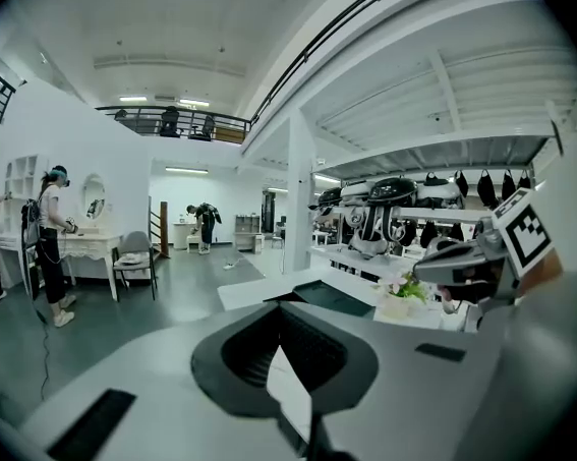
How far does the surface at column 243, row 155 lie from the point of view of this shot? [centimeters]
352

If I drew a straight line from the surface at column 186, row 217 to the box seen at column 335, row 295, how long would it be? [centimeters]
469

Which one is closer to the lens, the box seen at column 335, row 295 or the surface at column 186, row 217, in this image?
box seen at column 335, row 295

